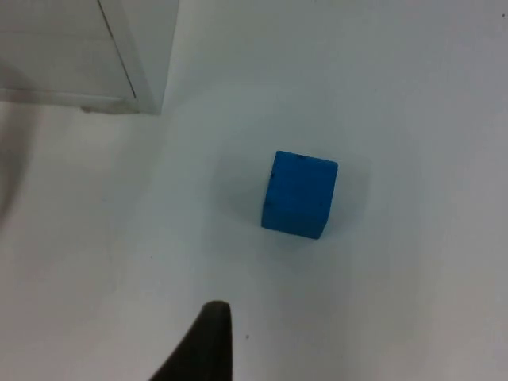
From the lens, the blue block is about 14.4 inches away.
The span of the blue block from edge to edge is 2.0 inches.
